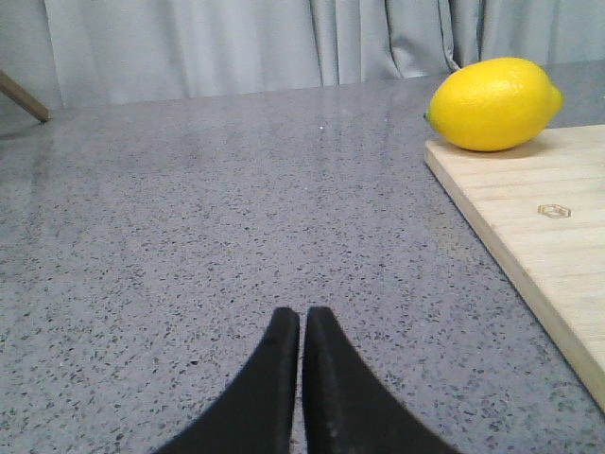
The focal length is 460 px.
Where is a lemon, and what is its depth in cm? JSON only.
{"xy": [494, 104], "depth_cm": 32.0}
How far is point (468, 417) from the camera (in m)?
0.18
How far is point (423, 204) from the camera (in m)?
0.33
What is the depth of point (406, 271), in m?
0.26
